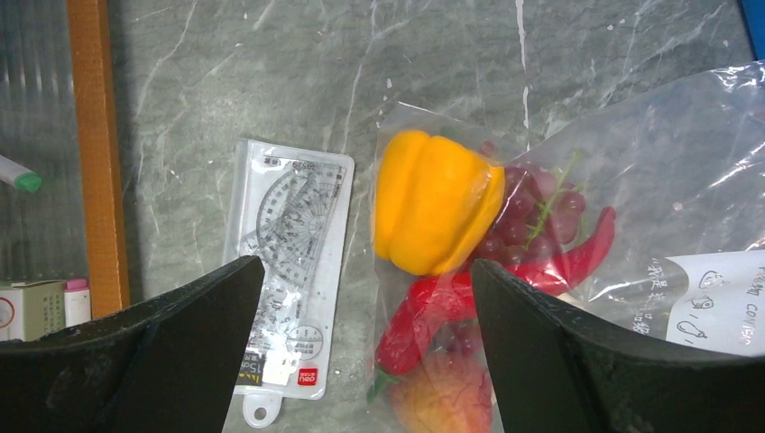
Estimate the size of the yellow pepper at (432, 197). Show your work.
Actual span ≈ 7.6 cm
Opposite edges: (399, 266), (459, 144)
Span in pixels = √((459 − 399)² + (266 − 144)²) = 136 px
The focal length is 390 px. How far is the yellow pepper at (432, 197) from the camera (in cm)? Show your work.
Depth = focal length × actual span / span in pixels = 390 × 7.6 / 136 = 21.8 cm
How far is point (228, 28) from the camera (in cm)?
26.9
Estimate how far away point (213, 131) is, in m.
0.269
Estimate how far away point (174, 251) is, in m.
0.269
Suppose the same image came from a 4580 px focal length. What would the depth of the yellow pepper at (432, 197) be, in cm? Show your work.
Depth = focal length × actual span / span in pixels = 4580 × 7.6 / 136 = 255.9 cm
